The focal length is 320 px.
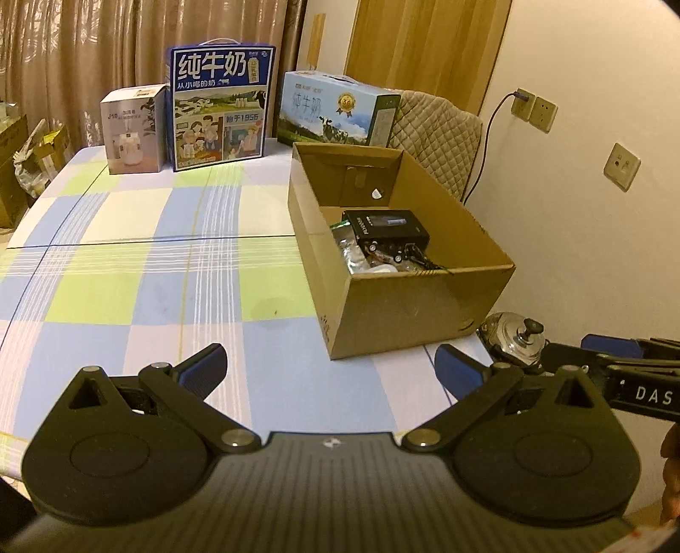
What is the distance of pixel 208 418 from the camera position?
6.5 cm

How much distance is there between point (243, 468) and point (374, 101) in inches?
27.78

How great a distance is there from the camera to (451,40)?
0.737 meters

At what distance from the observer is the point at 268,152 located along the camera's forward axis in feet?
2.520

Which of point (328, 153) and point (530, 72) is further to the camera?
point (530, 72)

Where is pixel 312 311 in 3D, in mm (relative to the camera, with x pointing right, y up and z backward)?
(-26, -54, -413)

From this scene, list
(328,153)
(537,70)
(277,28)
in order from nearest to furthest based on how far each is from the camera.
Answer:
(328,153) < (537,70) < (277,28)

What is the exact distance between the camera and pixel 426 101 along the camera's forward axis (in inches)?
32.96

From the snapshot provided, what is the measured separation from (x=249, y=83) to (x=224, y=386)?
603 millimetres

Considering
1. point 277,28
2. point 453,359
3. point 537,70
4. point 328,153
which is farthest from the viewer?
point 277,28

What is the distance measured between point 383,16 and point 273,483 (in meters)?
0.970

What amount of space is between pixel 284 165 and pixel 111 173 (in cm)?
42.7

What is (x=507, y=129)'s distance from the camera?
83.8cm

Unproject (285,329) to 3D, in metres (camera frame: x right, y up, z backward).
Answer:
(-0.057, -0.073, -0.383)

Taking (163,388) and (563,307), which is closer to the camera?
(163,388)

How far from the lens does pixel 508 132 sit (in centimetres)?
83.9

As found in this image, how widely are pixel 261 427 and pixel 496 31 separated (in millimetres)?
1207

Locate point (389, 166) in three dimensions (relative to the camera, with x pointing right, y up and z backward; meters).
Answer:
(0.110, 0.199, -0.580)

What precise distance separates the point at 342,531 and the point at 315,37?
1.316 m

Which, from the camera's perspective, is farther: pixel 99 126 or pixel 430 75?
pixel 99 126

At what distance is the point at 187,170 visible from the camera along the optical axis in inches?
25.46

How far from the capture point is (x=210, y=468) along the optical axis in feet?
0.162

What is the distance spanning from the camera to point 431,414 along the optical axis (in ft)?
1.050
